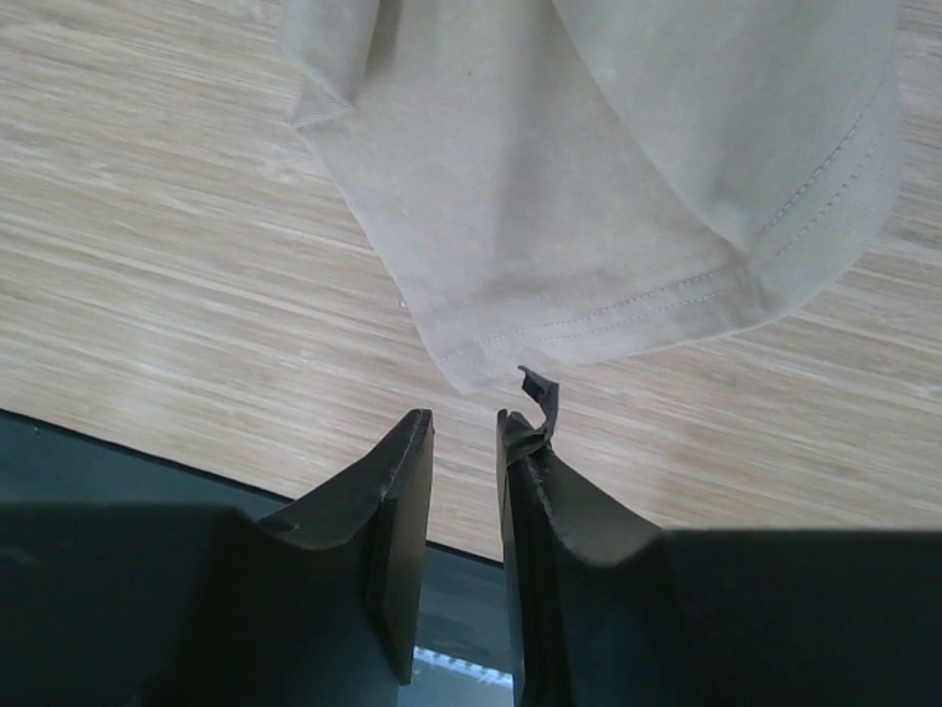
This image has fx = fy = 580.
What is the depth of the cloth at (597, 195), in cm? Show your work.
Physical size ≈ 17.1 cm
Opposite edges: (345, 195), (894, 195)
Size in pixels = 894 − 345 = 549 px
Depth = focal length × physical size ÷ size in pixels = 580 × 17.1 ÷ 549 = 18.1 cm
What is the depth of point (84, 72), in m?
0.199
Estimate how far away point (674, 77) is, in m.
0.160
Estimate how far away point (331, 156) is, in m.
0.197
